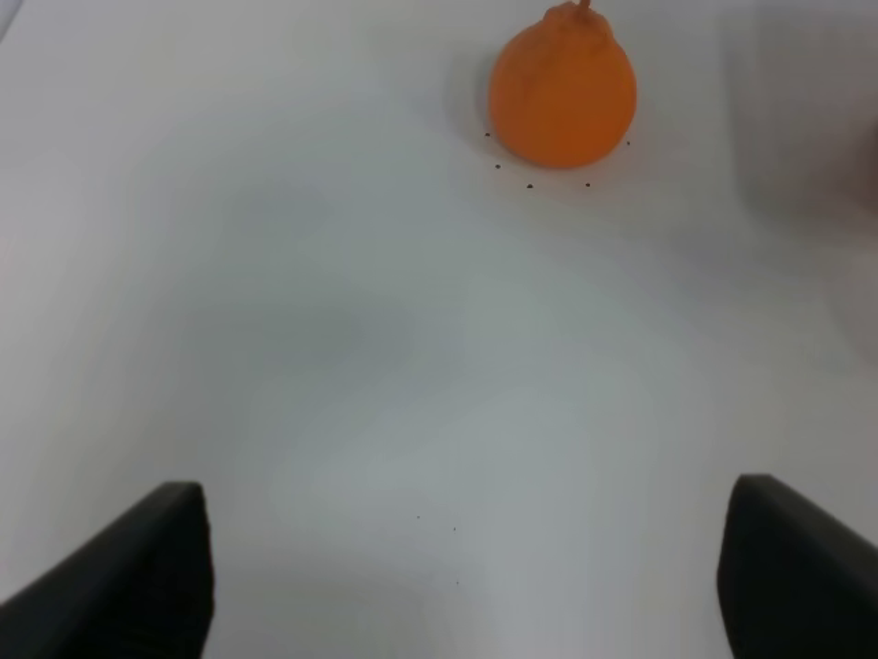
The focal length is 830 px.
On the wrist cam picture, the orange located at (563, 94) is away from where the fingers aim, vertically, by 2.1 cm up.
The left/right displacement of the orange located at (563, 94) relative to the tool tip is 5.9 cm to the right.
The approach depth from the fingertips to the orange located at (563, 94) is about 34.1 cm.
